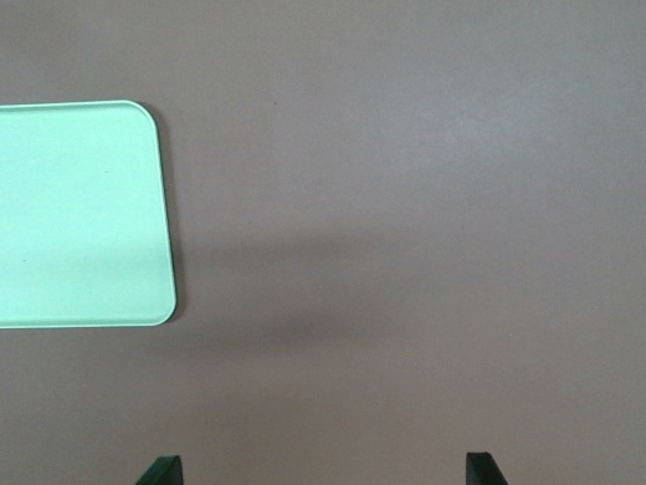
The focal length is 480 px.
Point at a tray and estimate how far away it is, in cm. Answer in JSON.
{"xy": [62, 230], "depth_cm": 58.1}
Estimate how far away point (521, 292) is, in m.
0.57
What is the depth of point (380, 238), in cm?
56.6
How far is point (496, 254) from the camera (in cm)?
56.2
